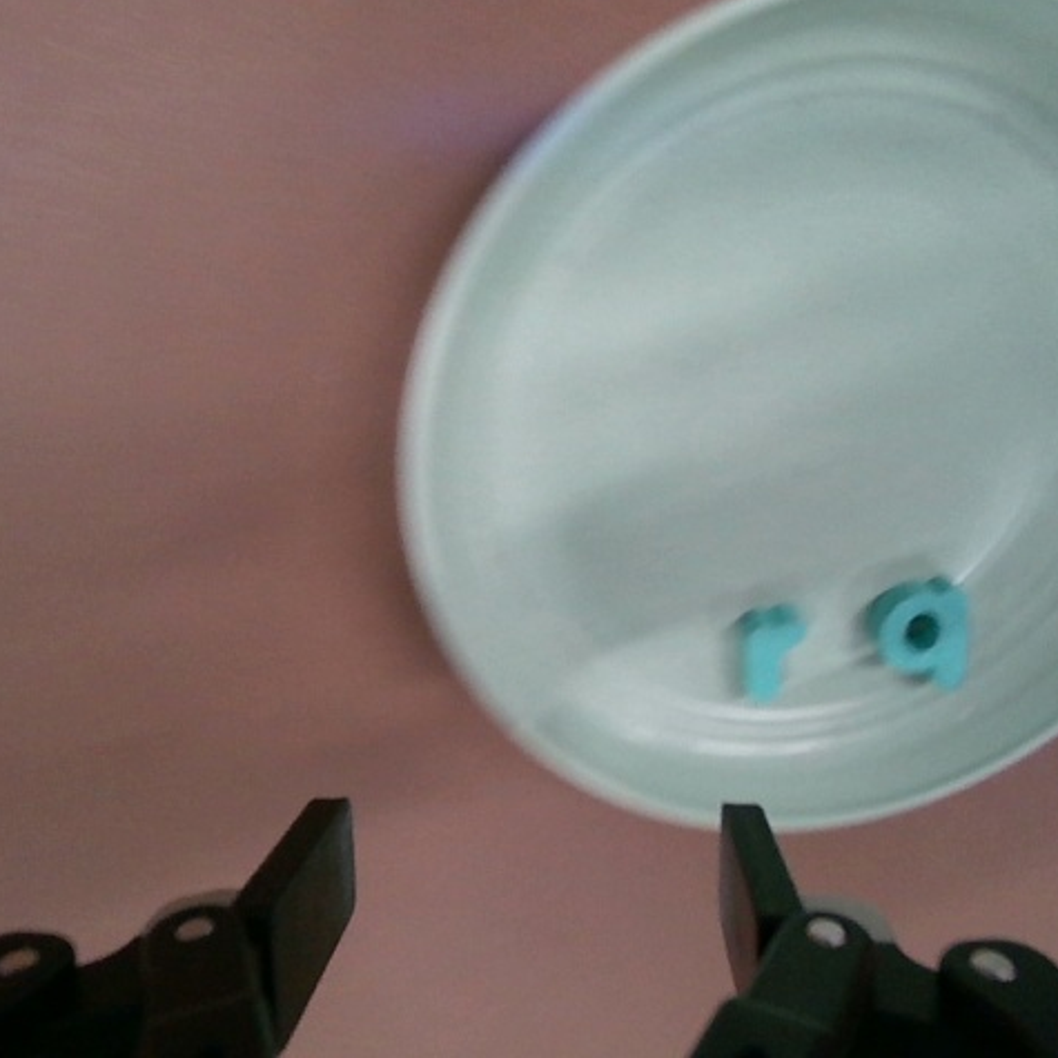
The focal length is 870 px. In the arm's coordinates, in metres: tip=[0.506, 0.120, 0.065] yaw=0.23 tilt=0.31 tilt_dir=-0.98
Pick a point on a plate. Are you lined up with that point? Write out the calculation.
Plate: at (872, 290)
Spot straight below the gripper: (527, 687)
Error right in the picture ≈ 0.082 m
Error up in the picture ≈ 0.092 m
Picture right, in the arm's axes = (cos(yaw), sin(yaw)) = (cos(0.23), sin(0.23)) = (0.974, 0.228)
Picture up, in the arm's axes = (-sin(yaw), cos(yaw)) = (-0.228, 0.974)
Move = error right × picture right + error up × picture up = 0.082 × (0.974, 0.228) + 0.092 × (-0.228, 0.974) = (0.059, 0.108) m
New position = tip + move = (0.506, 0.120) + (0.059, 0.108) = (0.565, 0.228) m
Distance to move = √(0.059² + 0.108²) = 0.123 m
Lined up (within 0.02 m)? 0.123 ≥ 0.02, so no
